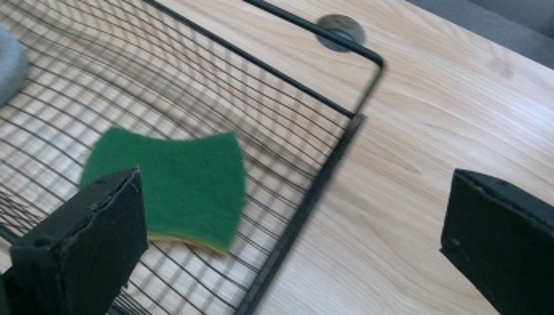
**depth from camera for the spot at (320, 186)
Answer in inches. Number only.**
9.7

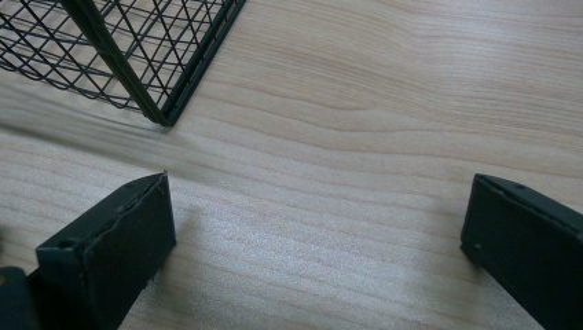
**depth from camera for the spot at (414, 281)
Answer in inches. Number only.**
3.5

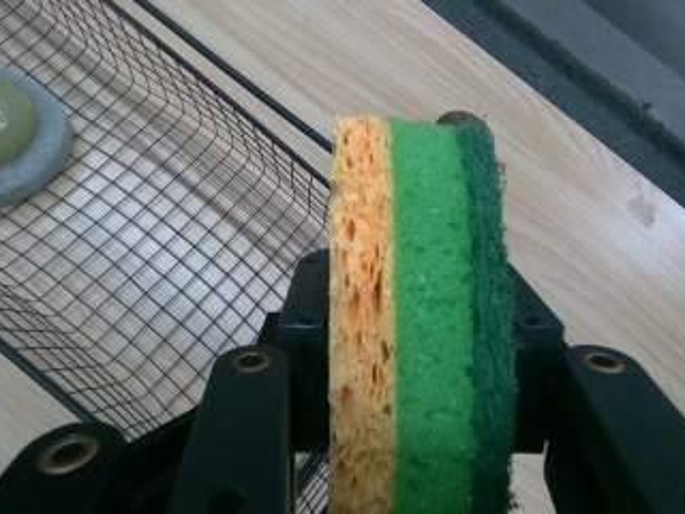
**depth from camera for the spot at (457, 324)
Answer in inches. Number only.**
2.6

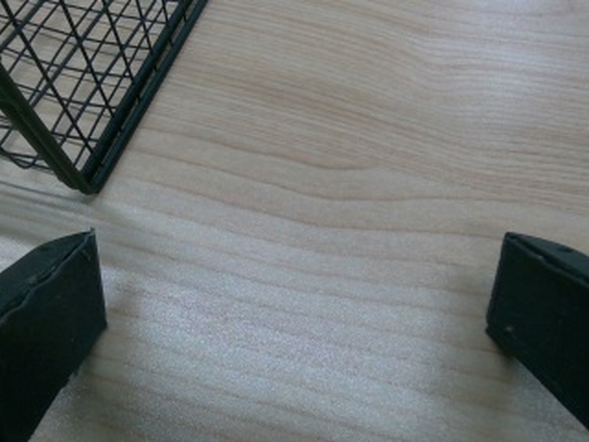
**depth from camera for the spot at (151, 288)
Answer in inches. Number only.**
3.8

